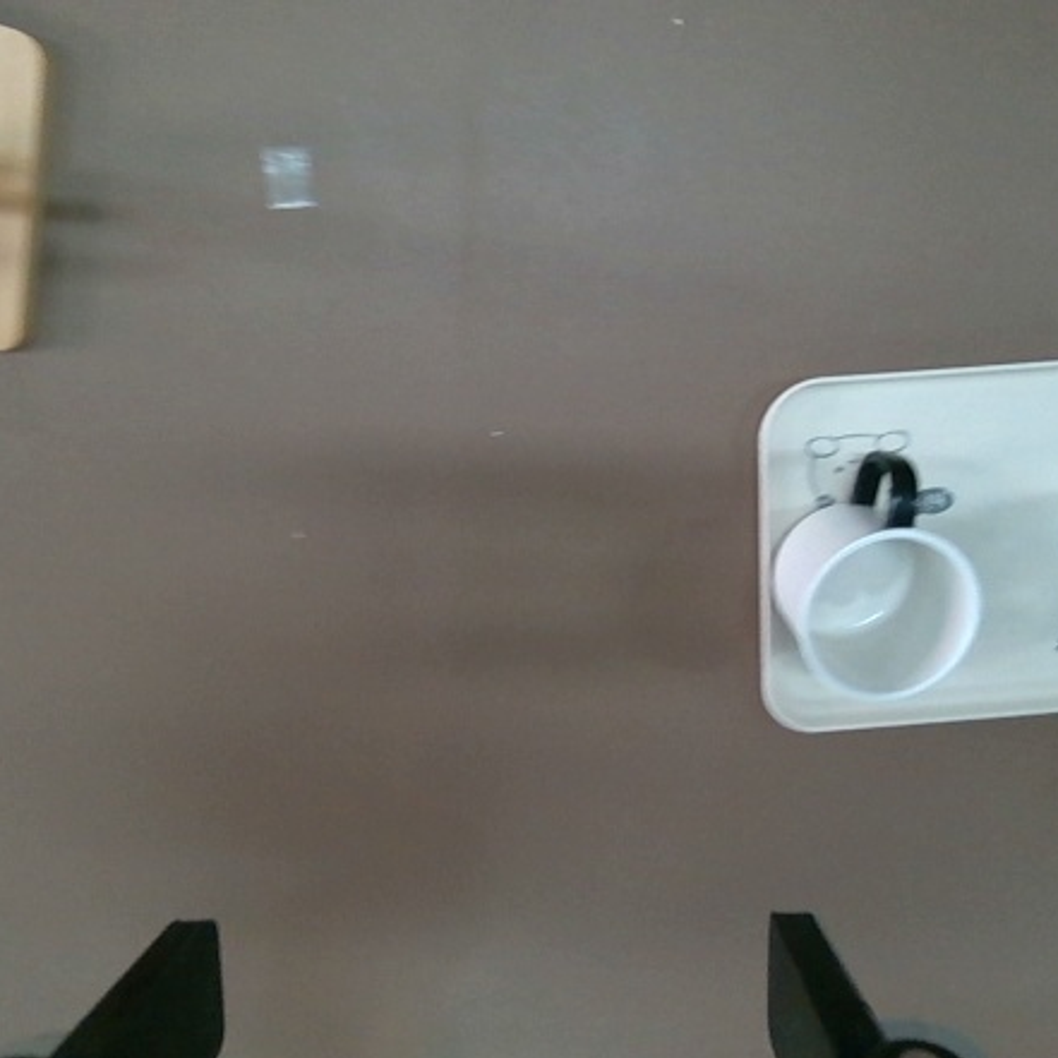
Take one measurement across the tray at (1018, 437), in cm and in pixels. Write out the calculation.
True span ~ 21.7 cm
Edge pixels: (1013, 366), (1038, 710)
Apparent span = sqrt((1038 - 1013)**2 + (710 - 366)**2) = 345 px
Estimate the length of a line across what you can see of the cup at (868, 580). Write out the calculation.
True span ~ 11.9 cm
Edge pixels: (825, 508), (931, 685)
Apparent span = sqrt((931 - 825)**2 + (685 - 508)**2) = 206 px
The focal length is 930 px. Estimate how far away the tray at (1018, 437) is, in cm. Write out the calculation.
Distance = focal length * true span / apparent span = 930 * 21.7 / 345 = 58.5 cm
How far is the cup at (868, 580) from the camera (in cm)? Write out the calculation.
Distance = focal length * true span / apparent span = 930 * 11.9 / 206 = 53.7 cm
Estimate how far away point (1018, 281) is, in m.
0.513
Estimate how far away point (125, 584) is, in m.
0.551
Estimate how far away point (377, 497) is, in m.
0.539
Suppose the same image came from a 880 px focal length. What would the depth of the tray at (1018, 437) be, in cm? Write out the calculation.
Distance = focal length * true span / apparent span = 880 * 21.7 / 345 = 55.4 cm
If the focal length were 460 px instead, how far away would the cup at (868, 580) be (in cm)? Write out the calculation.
Distance = focal length * true span / apparent span = 460 * 11.9 / 206 = 26.6 cm
